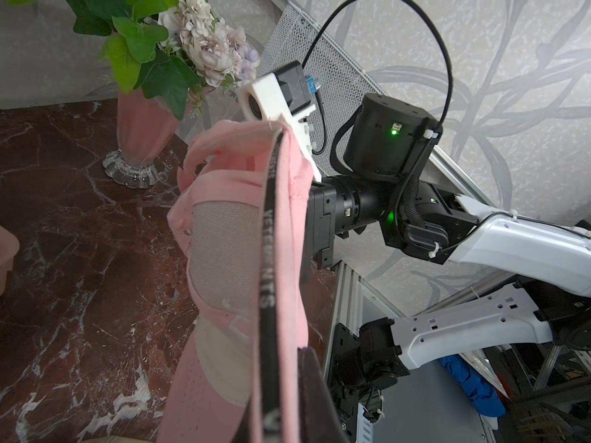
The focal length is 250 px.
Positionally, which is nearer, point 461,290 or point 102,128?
point 102,128

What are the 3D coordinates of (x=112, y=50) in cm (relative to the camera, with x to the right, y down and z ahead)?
(-18.1, -15.8, 24.0)

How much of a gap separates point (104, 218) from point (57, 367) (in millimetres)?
209

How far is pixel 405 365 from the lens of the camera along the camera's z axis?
1.331ft

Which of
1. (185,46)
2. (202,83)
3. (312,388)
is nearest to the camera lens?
(312,388)

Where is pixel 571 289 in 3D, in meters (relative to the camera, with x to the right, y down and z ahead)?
(0.310, 0.072, 0.287)

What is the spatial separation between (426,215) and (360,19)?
468 millimetres

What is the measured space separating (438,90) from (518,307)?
41.5 cm

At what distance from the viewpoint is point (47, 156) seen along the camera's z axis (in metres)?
0.401

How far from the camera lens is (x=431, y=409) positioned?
0.619 meters

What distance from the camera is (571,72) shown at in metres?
0.475

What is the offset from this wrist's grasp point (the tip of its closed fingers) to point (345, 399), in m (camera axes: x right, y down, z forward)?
(0.094, 0.257, 0.365)

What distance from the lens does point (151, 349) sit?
1.097ft

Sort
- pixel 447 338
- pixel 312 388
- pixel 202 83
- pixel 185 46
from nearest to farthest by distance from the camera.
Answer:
1. pixel 312 388
2. pixel 185 46
3. pixel 202 83
4. pixel 447 338

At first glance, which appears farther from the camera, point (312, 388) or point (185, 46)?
point (185, 46)

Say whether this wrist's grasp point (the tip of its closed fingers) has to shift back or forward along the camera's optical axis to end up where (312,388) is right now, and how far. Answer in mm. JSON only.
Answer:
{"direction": "back", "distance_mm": 34}

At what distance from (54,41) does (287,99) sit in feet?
1.821

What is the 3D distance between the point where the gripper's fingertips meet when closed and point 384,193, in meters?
0.202

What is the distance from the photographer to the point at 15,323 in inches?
10.60

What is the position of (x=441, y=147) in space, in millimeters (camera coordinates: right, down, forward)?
(333, -160, 578)

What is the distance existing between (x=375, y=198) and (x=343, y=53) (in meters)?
0.400

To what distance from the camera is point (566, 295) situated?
0.317m

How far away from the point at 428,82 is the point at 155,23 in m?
0.513

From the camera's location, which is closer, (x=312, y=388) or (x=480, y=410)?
(x=312, y=388)

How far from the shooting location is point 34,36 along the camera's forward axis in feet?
1.352

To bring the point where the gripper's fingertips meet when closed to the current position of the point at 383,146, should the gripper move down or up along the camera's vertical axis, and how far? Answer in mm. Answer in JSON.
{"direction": "up", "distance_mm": 111}

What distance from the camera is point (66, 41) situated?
1.504 feet
